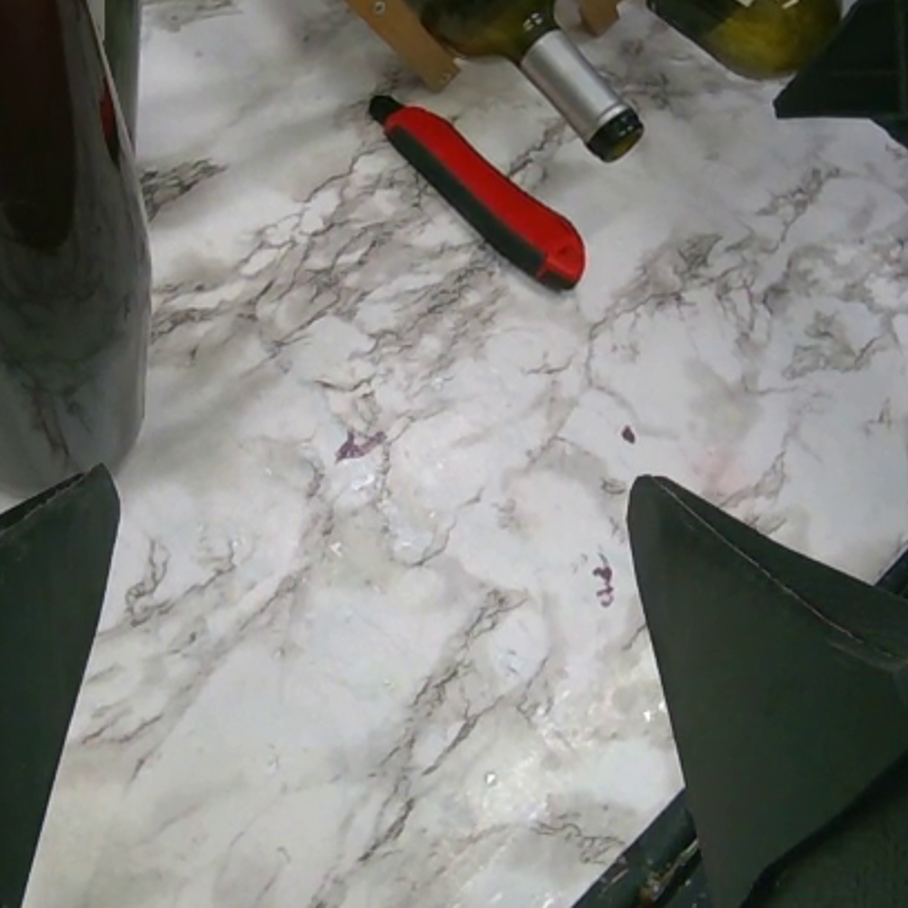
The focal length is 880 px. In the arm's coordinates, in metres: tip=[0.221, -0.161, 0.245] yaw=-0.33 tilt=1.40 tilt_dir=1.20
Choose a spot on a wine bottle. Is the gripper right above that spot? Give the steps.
Wine bottle: pixel (14, 212)
Spot straight below the gripper: (233, 715)
Error right in the picture ≈ -0.081 m
Error up in the picture ≈ 0.085 m
Picture right, in the arm's axes = (cos(yaw), sin(yaw)) = (cos(-0.33), sin(-0.33)) = (0.946, -0.324)
Picture up, in the arm's axes = (-sin(yaw), cos(yaw)) = (0.324, 0.946)
Move = error right · picture right + error up · picture up = -0.081 · (0.946, -0.324) + 0.085 · (0.324, 0.946) = (-0.049, 0.107) m
New position = tip + move = (0.221, -0.161) + (-0.049, 0.107) = (0.172, -0.054) m
Length of the move = √((-0.049)² + 0.107²) = 0.118 m
Lined up (within 0.02 m)? 0.118 ≥ 0.02, so no
